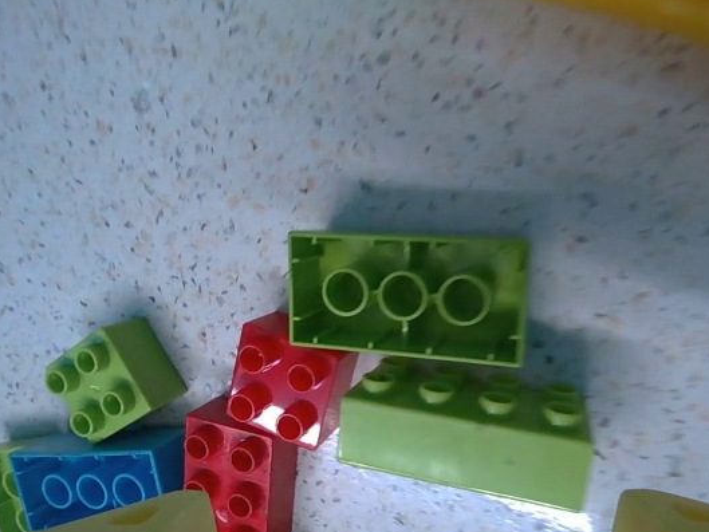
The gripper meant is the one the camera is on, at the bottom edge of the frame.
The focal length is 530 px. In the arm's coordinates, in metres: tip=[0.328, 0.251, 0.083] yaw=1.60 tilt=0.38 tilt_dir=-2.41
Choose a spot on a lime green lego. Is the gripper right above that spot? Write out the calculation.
Lime green lego: pixel (422, 296)
Spot straight below the gripper: (452, 433)
Offset right in the picture ~ -0.009 m
Offset up in the picture ~ 0.032 m
Picture right, in the arm's axes = (cos(yaw), sin(yaw)) = (cos(1.60), sin(1.60)) = (-0.029, 1.000)
Picture up, in the arm's axes = (-sin(yaw), cos(yaw)) = (-1.000, -0.029)
Move = offset right * picture right + offset up * picture up = -0.009 * (-0.029, 1.000) + 0.032 * (-1.000, -0.029) = (-0.032, -0.010) m
Goal = tip + move = (0.328, 0.251) + (-0.032, -0.010) = (0.296, 0.241) m
Length of the move = sqrt((-0.032)**2 + (-0.010)**2) = 0.034 m
Lined up (within 0.02 m)? 0.034 >= 0.02, so no
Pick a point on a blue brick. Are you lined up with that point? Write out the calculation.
Blue brick: pixel (71, 480)
Spot straight below the gripper: (452, 433)
Offset right in the picture ~ -0.139 m
Offset up in the picture ~ -0.037 m
Picture right, in the arm's axes = (cos(yaw), sin(yaw)) = (cos(1.60), sin(1.60)) = (-0.029, 1.000)
Picture up, in the arm's axes = (-sin(yaw), cos(yaw)) = (-1.000, -0.029)
Move = offset right * picture right + offset up * picture up = -0.139 * (-0.029, 1.000) + (-0.037) * (-1.000, -0.029) = (0.041, -0.138) m
Goal = tip + move = (0.328, 0.251) + (0.041, -0.138) = (0.369, 0.113) m
Length of the move = sqrt(0.041**2 + (-0.138)**2) = 0.144 m
Lined up (within 0.02 m)? 0.144 >= 0.02, so no
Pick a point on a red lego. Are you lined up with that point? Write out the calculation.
Red lego: pixel (244, 467)
Spot straight below the gripper: (452, 433)
Offset right in the picture ~ -0.067 m
Offset up in the picture ~ -0.022 m
Picture right, in the arm's axes = (cos(yaw), sin(yaw)) = (cos(1.60), sin(1.60)) = (-0.029, 1.000)
Picture up, in the arm's axes = (-sin(yaw), cos(yaw)) = (-1.000, -0.029)
Move = offset right * picture right + offset up * picture up = -0.067 * (-0.029, 1.000) + (-0.022) * (-1.000, -0.029) = (0.024, -0.066) m
Goal = tip + move = (0.328, 0.251) + (0.024, -0.066) = (0.352, 0.185) m
Length of the move = sqrt(0.024**2 + (-0.066)**2) = 0.070 m
Lined up (within 0.02 m)? 0.070 >= 0.02, so no
